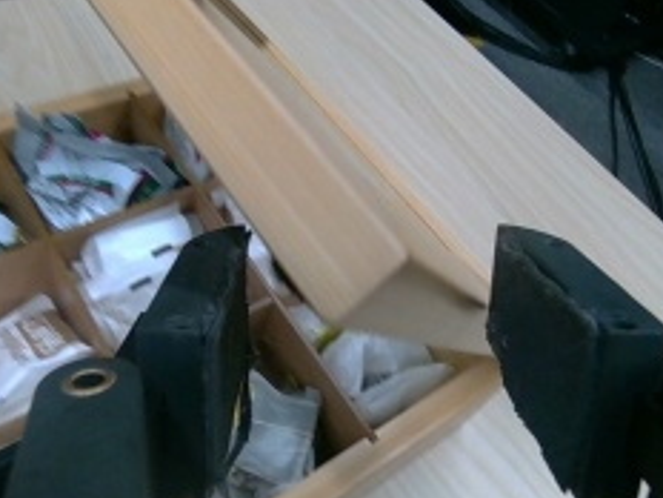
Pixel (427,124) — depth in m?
0.470
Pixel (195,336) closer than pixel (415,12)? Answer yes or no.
yes
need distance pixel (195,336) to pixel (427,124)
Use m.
0.423
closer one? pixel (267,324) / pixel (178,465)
pixel (178,465)
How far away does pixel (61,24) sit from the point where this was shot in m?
0.447
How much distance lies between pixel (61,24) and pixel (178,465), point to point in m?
0.457
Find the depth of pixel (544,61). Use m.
1.695
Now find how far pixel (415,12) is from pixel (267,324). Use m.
0.397
